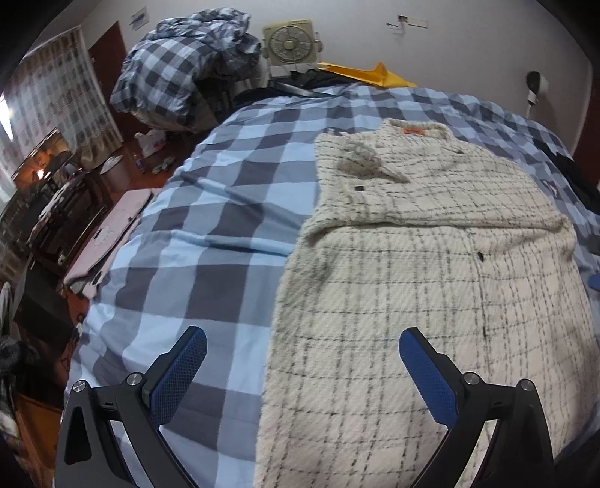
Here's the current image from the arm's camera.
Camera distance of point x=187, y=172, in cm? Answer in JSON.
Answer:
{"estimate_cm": 43.4}
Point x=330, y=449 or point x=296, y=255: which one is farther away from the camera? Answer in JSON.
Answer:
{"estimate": "point x=296, y=255"}
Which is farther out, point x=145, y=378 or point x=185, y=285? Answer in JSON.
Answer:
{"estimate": "point x=185, y=285"}
